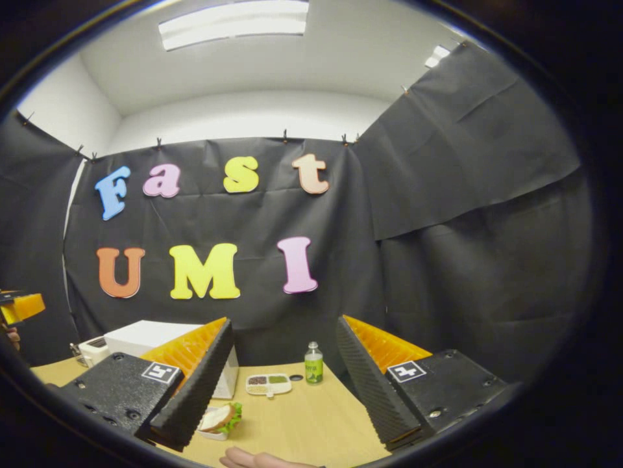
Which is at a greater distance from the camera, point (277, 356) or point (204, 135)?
My answer is point (204, 135).

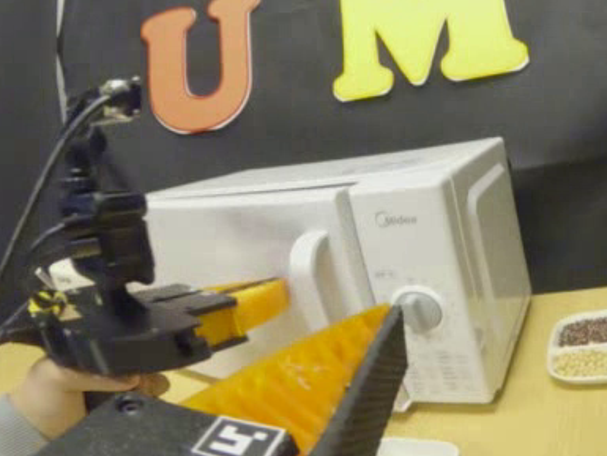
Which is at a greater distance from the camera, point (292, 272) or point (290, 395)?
My answer is point (292, 272).

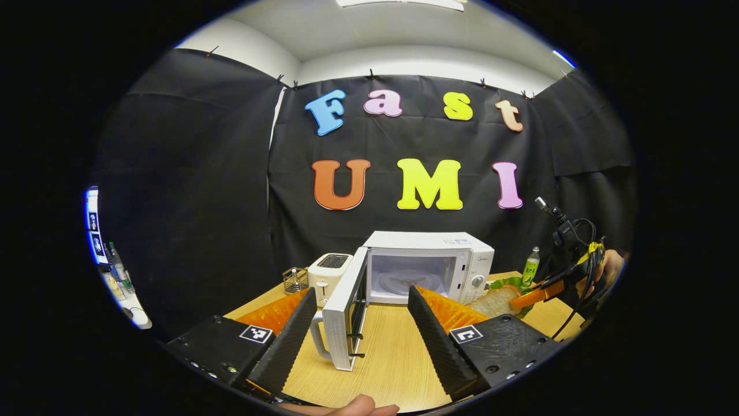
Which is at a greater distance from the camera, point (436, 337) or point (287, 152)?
My answer is point (287, 152).

